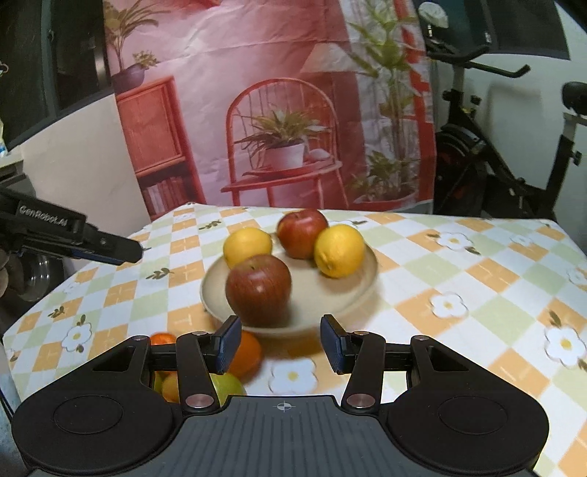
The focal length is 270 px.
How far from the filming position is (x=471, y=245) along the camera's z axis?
30.8 cm

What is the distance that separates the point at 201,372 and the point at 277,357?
16.4 cm

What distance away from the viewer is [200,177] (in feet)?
2.86

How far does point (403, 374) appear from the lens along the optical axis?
6.99 inches

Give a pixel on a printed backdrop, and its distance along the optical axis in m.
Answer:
(286, 110), 0.848 m

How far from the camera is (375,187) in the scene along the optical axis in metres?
1.07

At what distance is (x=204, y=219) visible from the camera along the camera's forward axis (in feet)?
1.87

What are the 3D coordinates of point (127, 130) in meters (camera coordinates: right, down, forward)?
(-0.504, -0.413, 0.726)

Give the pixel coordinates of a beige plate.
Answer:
(363, 283)

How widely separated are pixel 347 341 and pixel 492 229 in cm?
39.3

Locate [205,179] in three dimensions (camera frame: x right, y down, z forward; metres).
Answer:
(-0.256, -0.263, 0.881)

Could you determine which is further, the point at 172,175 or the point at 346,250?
the point at 172,175

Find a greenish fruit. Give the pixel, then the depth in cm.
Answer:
(228, 385), 16.8 cm

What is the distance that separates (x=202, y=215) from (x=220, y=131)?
0.40m

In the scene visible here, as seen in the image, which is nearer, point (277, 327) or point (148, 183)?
point (277, 327)

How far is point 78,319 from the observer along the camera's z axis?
1.029 ft

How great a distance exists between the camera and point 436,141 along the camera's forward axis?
1.09 meters

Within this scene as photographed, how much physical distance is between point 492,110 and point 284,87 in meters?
1.08

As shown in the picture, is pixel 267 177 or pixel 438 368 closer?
pixel 438 368

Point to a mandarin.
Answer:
[163, 338]

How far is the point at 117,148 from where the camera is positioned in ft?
3.25
